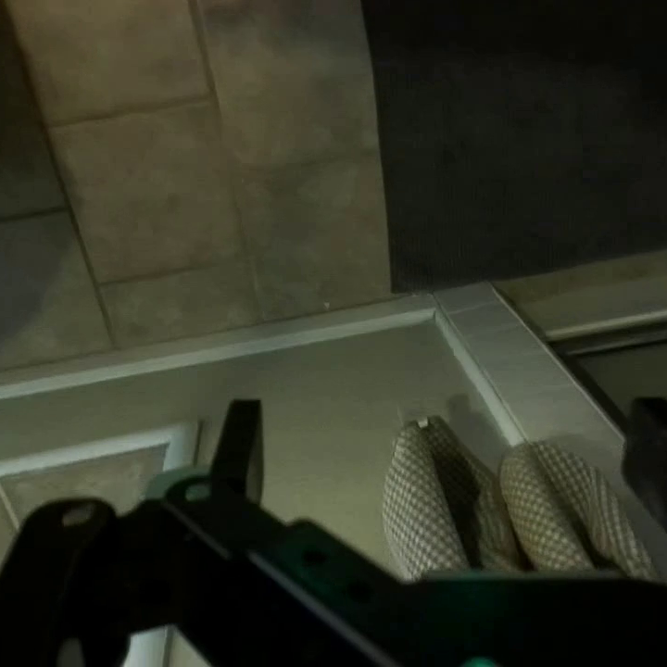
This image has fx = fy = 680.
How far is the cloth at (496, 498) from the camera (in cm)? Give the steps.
Actual span ~ 21.3 cm
Endpoints: (383, 498), (617, 498)
Span in pixels = 617 - 383 = 234 px
Distance = focal length * actual span / span in pixels = 680 * 21.3 / 234 = 61.9 cm
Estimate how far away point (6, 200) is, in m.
1.21
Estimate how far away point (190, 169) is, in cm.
121.4
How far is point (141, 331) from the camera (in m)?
1.35
